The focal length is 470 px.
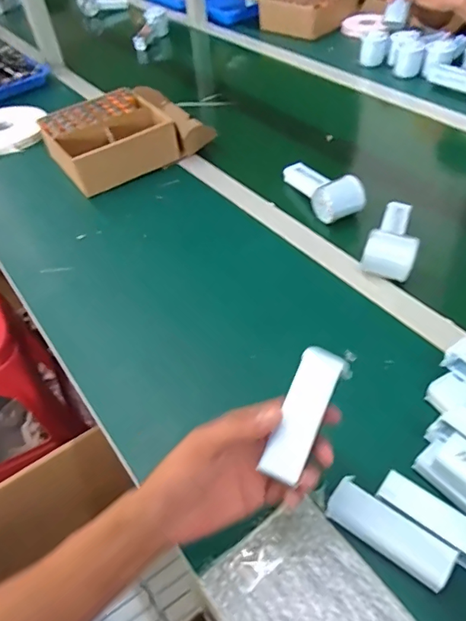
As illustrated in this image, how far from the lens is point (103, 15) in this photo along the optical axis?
147.0 cm

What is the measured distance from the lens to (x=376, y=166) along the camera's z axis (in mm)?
1760

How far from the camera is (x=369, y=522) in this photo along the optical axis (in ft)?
1.294

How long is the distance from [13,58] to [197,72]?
57.1 centimetres

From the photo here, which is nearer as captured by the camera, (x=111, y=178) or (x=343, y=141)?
(x=111, y=178)

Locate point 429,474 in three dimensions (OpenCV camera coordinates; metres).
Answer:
(0.173, 0.144, 0.413)

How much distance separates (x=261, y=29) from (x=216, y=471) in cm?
127.9

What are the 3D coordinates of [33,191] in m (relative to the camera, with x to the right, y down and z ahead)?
(-0.353, -0.210, 0.831)

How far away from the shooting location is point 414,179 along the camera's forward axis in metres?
1.715

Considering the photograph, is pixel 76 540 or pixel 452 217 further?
pixel 452 217

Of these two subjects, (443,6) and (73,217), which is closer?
(73,217)

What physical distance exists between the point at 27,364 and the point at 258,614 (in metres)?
0.820

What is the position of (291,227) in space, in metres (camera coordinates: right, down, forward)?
(0.089, -0.124, 0.705)

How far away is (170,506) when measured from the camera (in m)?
0.357

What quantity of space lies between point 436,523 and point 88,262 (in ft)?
1.809

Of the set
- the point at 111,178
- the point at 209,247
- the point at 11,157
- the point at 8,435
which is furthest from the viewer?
the point at 8,435

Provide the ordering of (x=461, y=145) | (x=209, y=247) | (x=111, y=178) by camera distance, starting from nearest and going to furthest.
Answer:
(x=209, y=247) < (x=111, y=178) < (x=461, y=145)

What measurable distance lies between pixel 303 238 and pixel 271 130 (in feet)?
3.785

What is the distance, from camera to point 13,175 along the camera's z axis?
2.844 feet

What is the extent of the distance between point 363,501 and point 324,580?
71mm

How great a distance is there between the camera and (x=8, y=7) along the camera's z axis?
1580mm

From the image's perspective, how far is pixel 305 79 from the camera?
5.136 feet

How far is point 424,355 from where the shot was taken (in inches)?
21.14
